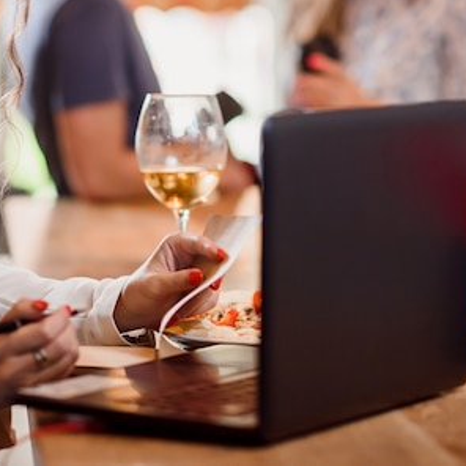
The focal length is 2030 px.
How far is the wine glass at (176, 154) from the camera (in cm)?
221.9
